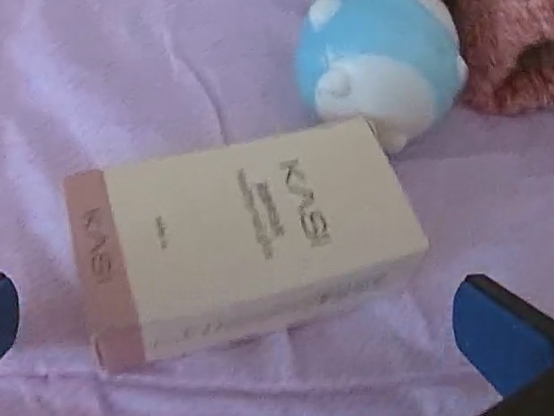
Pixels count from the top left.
As seen in the frame, should the small tan box @ (226, 245) be carried up or down to reach the pink cloth @ (540, 13)?
A) up
B) down
A
Across the image, toward the small tan box @ (226, 245), which way does the pink cloth @ (540, 13) need to go? Left or right?
A) left
B) right
A
Is the small tan box @ (226, 245) too wide for the jaws at an opening of 4 inches?
A) No
B) Yes
A
Relative to the blue-and-white round toy, tell me if the small tan box @ (226, 245) is right or left in the image.
A) right
B) left
B
The blue-and-white round toy remains still. In the picture, must the small tan box @ (226, 245) travel down or up to get to it?
A) down
B) up
B
